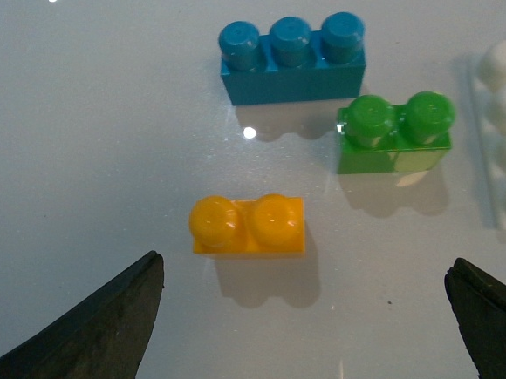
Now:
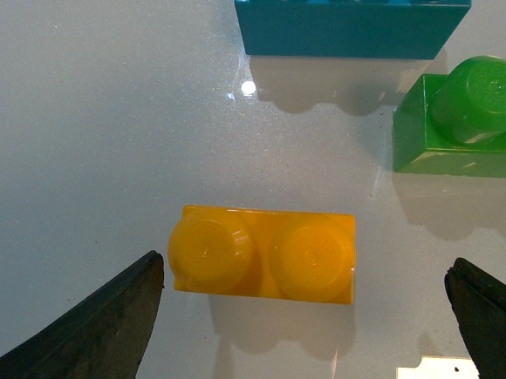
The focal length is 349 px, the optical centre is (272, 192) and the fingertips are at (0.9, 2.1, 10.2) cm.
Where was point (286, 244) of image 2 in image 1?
[256, 211]
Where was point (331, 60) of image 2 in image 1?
[292, 103]
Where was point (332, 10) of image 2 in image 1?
[282, 74]
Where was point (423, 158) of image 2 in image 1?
[345, 160]
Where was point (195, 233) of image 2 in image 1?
[203, 210]
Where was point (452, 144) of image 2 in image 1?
[360, 148]
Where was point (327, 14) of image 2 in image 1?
[279, 77]
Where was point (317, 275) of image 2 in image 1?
[274, 226]
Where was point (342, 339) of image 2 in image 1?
[312, 292]
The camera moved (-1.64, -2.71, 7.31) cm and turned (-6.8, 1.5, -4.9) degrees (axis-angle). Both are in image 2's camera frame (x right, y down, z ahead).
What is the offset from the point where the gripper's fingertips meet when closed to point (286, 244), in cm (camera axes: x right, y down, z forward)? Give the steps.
In image 1: (256, 211)
Lens distortion: small
With the camera's turn undone = (256, 211) rotated by (6.8, -1.5, 4.9) degrees = (247, 168)
Shift in y = 168 - 244 = -76 px
Pixels from centre = 168 - 192 = -24 px
Depth = (focal length * move down - pixels from centre * move ahead) / shift = (349 * (-2.71) - (-24) * 7.31) / (-76) = (-945.79 - (-175.44)) / (-76) = -770.35 / (-76) = 10.1 cm
Right of the camera = (x - centre x) * depth / focal length = (286 - 272) * 10.1 / 349 = 0.4 cm
Down from the camera = (y - centre y) * depth / focal length = (244 - 192) * 10.1 / 349 = 1.5 cm
From the fingertips = (right, down, depth) - fingertips = (0.4, 1.5, 10.1) - (0.9, 2.1, 10.2) = (-0.5, -0.6, -0.1) cm
If I closed now, would that point be between the fingertips? yes
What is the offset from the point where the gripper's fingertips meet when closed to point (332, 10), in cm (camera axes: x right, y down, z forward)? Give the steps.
In image 1: (282, 74)
Lens distortion: small
With the camera's turn undone = (282, 74) rotated by (6.8, -1.5, 4.9) degrees = (285, 27)
Shift in x = 285 - 332 = -47 px
Pixels from centre = 285 - 272 = 13 px
Depth = (focal length * move right - pixels from centre * move ahead) / shift = (349 * (-1.64) - 13 * 7.31) / (-47) = (-572.36 - 95.03) / (-47) = -667.39 / (-47) = 14.2 cm
Right of the camera = (x - centre x) * depth / focal length = (332 - 272) * 14.2 / 349 = 2.4 cm
Down from the camera = (y - centre y) * depth / focal length = (10 - 192) * 14.2 / 349 = -7.4 cm
From the fingertips = (right, down, depth) - fingertips = (2.4, -7.4, 14.2) - (0.9, 2.1, 10.2) = (1.5, -9.5, 4.0) cm
If I closed now, would that point be between the fingertips? no
